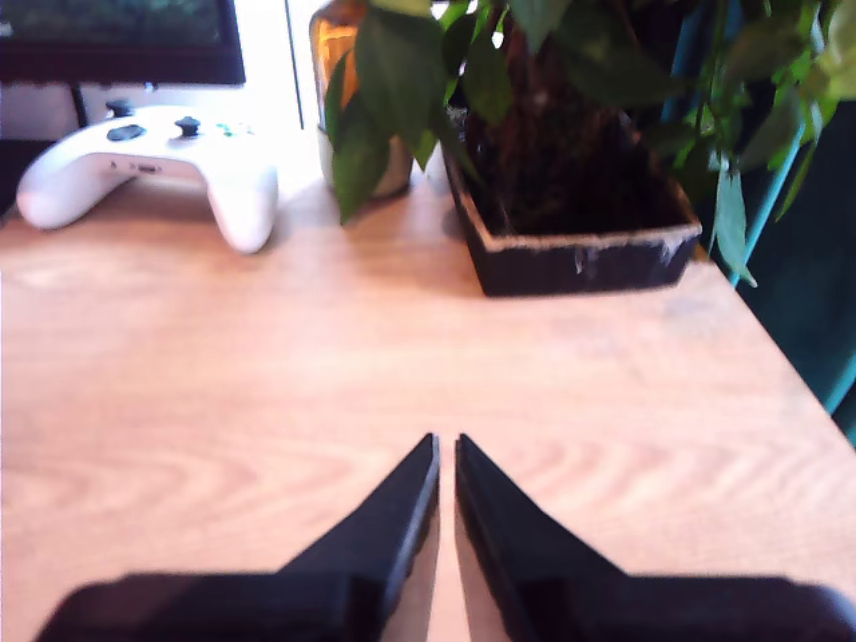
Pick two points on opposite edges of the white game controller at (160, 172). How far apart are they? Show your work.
Real size ≈ 14.2 cm
Edges: (37, 158), (277, 187)
Size in pixels = sqrt((277 - 37)^2 + (187 - 158)^2) = 242 px
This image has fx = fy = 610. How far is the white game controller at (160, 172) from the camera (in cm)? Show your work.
Depth = focal length * real size / size in pixels = 610 * 14.2 / 242 = 35.8 cm
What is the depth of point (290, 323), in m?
0.318
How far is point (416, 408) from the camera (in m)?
0.277
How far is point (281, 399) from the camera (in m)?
0.279
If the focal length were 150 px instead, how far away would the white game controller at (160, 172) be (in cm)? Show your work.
Depth = focal length * real size / size in pixels = 150 * 14.2 / 242 = 8.8 cm
